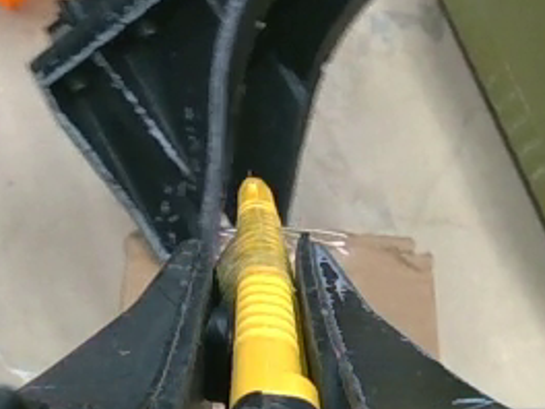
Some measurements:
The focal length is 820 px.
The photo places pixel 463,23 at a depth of 54.0 cm.
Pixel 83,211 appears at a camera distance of 49.1 cm.
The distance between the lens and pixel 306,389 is 9.6 cm.
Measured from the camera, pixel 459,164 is 53.9 cm away.
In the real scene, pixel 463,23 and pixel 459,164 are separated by 9.4 cm, point to point.
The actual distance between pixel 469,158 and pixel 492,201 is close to 3.3 cm.
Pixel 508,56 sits 49.4 cm from the camera.
